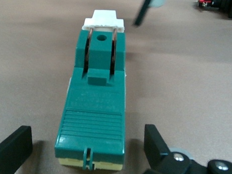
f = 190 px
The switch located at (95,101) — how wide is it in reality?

4.3 cm

